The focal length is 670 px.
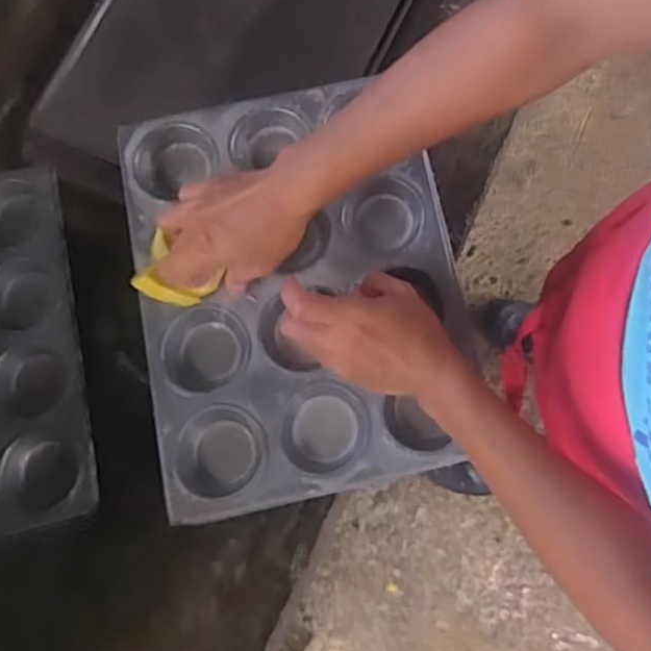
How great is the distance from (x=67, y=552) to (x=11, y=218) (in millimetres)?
302

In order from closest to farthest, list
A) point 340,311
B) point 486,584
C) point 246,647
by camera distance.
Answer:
point 340,311, point 246,647, point 486,584

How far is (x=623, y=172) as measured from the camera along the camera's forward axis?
1371mm

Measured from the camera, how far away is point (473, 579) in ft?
4.19

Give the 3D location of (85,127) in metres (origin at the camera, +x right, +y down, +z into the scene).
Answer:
(-0.267, -0.227, 0.780)

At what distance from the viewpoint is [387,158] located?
0.41 metres

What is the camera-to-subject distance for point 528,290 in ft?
4.36

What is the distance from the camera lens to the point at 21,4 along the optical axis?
77.9 cm

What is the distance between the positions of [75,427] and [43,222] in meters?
0.19

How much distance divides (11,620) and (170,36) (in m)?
0.61

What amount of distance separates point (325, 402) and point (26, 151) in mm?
511

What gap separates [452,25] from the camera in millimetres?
365

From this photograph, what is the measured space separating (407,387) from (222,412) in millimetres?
143

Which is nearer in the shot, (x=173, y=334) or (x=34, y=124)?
(x=173, y=334)

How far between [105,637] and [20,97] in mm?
601

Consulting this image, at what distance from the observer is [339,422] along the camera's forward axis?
0.52m

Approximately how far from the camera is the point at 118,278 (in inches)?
26.30

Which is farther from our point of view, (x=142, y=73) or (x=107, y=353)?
(x=142, y=73)

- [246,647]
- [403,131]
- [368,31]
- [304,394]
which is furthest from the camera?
[368,31]

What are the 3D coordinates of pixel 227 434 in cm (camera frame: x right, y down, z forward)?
(-7.1, 8.0, 52.5)

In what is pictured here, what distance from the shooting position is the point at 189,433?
0.53 m

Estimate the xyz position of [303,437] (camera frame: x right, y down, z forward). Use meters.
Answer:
(-0.014, 0.083, 0.521)
